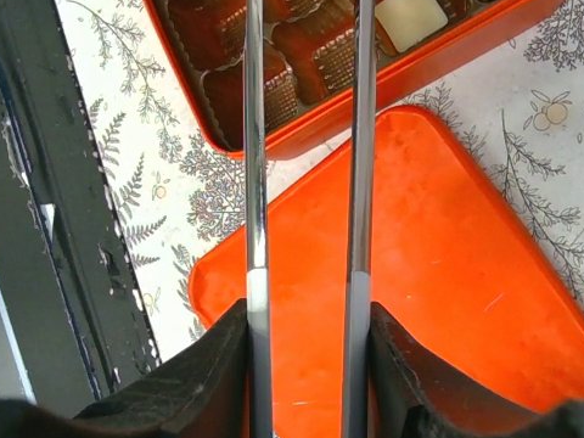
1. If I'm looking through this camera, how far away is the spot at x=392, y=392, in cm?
9.2
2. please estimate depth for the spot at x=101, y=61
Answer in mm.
348
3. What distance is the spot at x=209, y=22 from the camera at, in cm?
28.0
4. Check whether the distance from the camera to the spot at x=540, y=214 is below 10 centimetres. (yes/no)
no
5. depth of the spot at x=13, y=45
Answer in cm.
37.3
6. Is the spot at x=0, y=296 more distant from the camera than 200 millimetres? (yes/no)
yes
